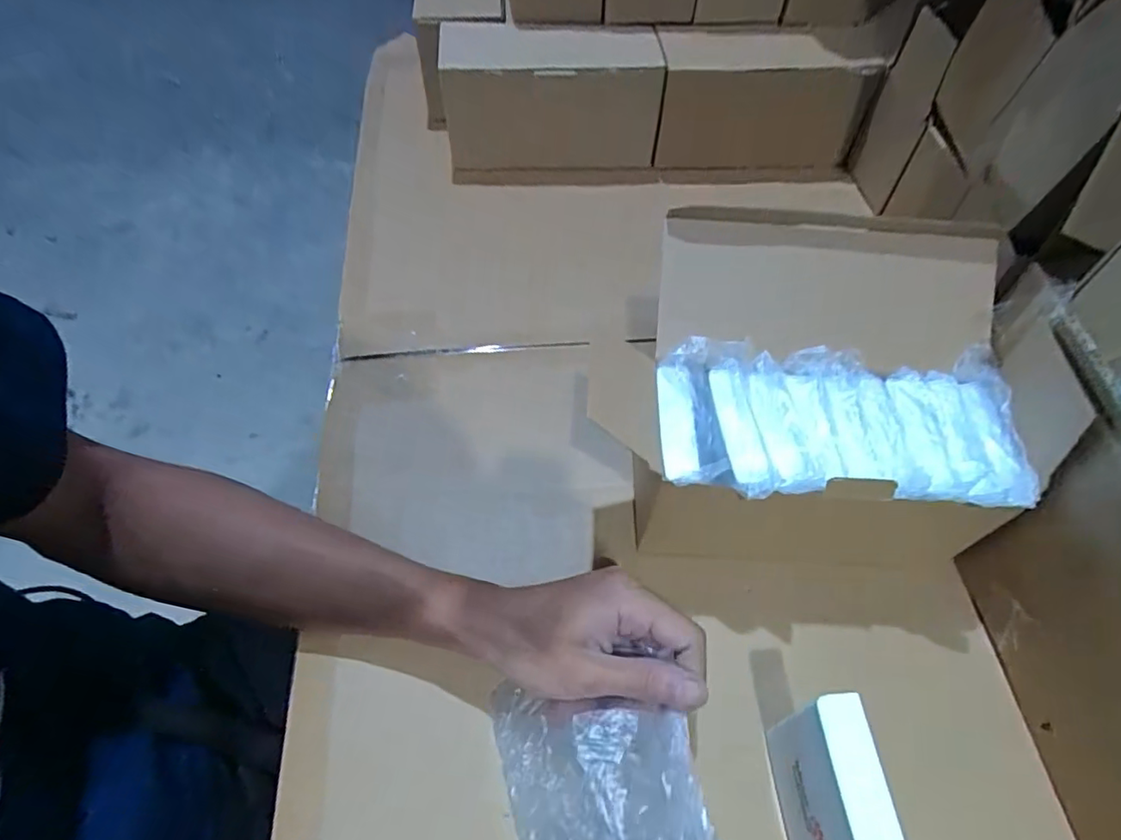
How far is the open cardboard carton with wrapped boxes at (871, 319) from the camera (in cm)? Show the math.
Endpoints: (587, 410), (1095, 410)
Actual span ≈ 33.6 cm
Apparent span = 1095 - 587 = 508 px
Focal length ≈ 570 px
Depth = focal length × actual span / apparent span = 570 × 33.6 / 508 = 37.7 cm
